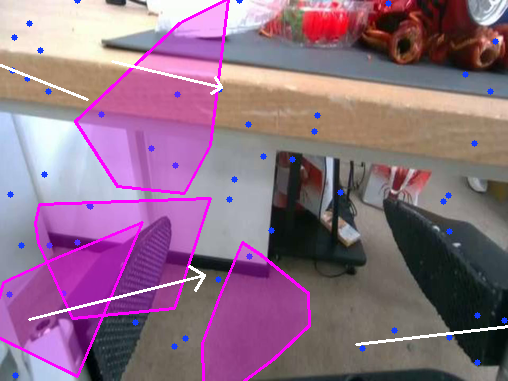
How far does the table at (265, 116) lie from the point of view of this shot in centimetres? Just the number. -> 14.1
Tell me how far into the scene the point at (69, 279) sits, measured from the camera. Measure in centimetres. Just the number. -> 95.1
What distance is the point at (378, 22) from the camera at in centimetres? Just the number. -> 25.0
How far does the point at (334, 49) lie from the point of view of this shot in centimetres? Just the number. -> 24.5
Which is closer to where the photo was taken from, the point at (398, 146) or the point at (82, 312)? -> point at (82, 312)
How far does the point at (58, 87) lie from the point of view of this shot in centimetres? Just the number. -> 14.2
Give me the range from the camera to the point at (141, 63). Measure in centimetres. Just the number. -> 14.4
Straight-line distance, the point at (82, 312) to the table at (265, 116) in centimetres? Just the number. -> 10.4
